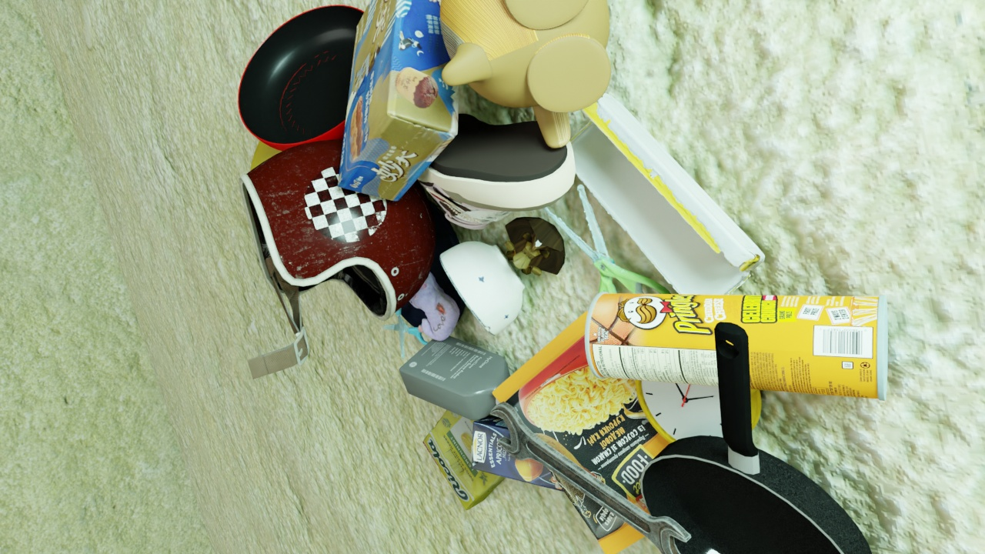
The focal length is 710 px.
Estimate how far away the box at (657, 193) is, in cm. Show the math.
Edges: (584, 112), (744, 280)
Physical size across the view ≈ 19.9 cm
Apparent size = √((744 − 584)² + (280 − 112)²) = 232 px
Distance from the camera = focal length × physical size ÷ apparent size = 710 × 19.9 ÷ 232 = 60.9 cm
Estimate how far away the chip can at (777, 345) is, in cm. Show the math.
Edges: (585, 339), (886, 349)
Physical size across the view ≈ 23.7 cm
Apparent size = √((886 − 585)² + (349 − 339)²) = 301 px
Distance from the camera = focal length × physical size ÷ apparent size = 710 × 23.7 ÷ 301 = 55.9 cm
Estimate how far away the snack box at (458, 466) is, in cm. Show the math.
Edges: (439, 419), (486, 496)
Physical size across the view ≈ 12.3 cm
Apparent size = √((486 − 439)² + (496 − 419)²) = 90 px
Distance from the camera = focal length × physical size ÷ apparent size = 710 × 12.3 ÷ 90 = 97.0 cm
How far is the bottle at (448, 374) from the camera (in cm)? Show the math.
Edges: (404, 363), (496, 403)
Physical size across the view ≈ 12.6 cm
Apparent size = √((496 − 404)² + (403 − 363)²) = 100 px
Distance from the camera = focal length × physical size ÷ apparent size = 710 × 12.6 ÷ 100 = 89.5 cm
